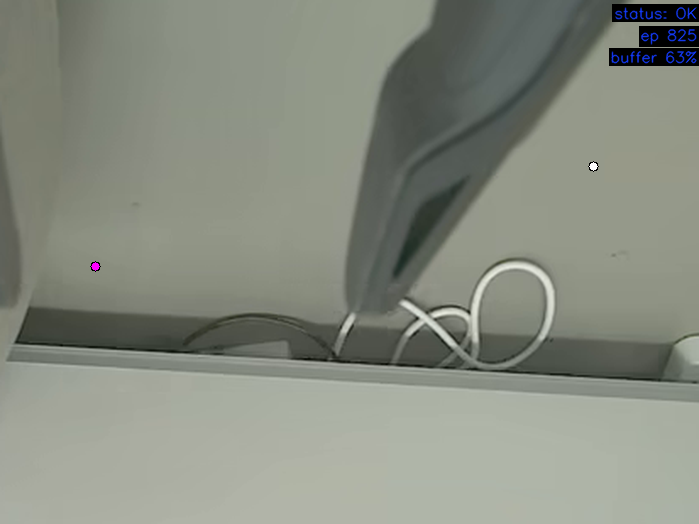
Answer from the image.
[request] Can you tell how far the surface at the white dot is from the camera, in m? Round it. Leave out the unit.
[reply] 0.71
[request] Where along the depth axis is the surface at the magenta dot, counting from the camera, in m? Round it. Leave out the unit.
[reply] 0.75
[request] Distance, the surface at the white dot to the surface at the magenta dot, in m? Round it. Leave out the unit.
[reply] 0.43
